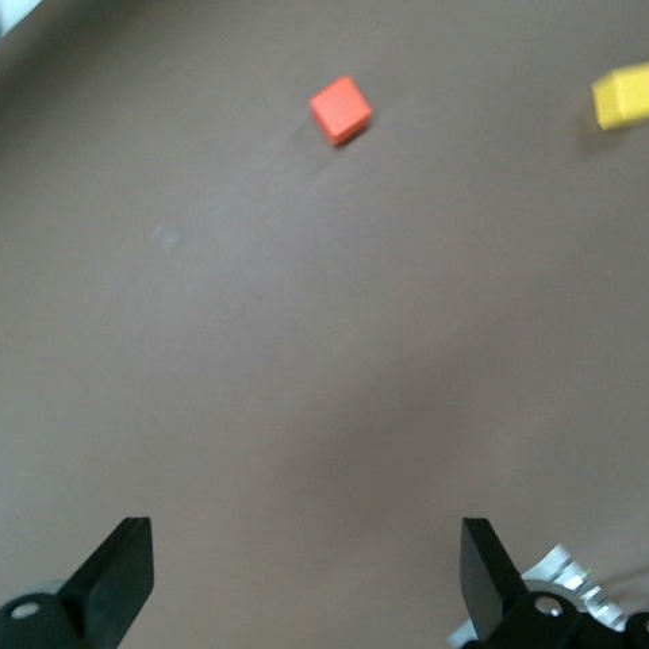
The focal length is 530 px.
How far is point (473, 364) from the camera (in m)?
0.671
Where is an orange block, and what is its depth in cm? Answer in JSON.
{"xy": [340, 107], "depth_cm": 57.4}
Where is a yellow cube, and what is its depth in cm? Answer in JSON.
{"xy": [628, 95], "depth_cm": 59.1}
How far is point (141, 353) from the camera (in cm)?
64.4
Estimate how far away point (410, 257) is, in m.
0.650
